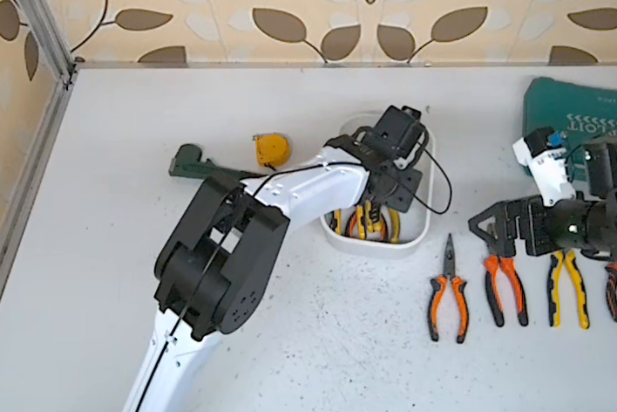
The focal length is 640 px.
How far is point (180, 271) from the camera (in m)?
0.599
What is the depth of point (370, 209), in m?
0.989
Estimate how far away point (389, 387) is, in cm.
86.1
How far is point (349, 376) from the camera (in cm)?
86.8
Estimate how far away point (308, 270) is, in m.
0.966
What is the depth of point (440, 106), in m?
1.169
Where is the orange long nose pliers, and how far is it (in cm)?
(439, 282), 93.5 cm
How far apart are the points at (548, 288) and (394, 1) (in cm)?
54.7
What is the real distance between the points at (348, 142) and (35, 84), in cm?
69.9
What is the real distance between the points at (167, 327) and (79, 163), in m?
0.561
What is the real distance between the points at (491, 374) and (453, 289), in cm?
12.4
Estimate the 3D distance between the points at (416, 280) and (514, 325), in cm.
14.9
